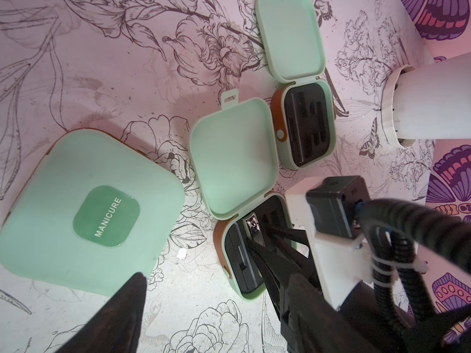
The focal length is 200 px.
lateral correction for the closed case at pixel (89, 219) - Left
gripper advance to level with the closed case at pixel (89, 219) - 5.4 cm
